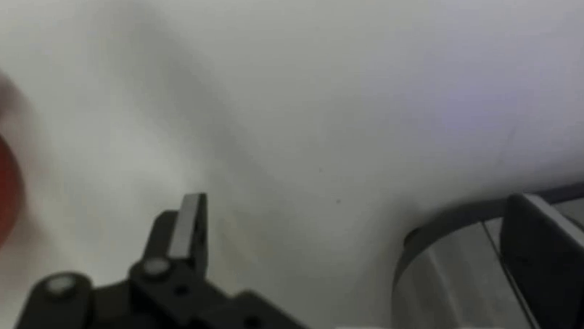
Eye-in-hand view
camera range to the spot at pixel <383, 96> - 18.0 centimetres
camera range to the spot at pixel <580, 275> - 13.0 centimetres
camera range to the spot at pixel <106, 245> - 21.5 centimetres
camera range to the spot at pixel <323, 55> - 17.3 centimetres
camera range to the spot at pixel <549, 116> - 18.2 centimetres
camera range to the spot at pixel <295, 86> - 17.9 centimetres
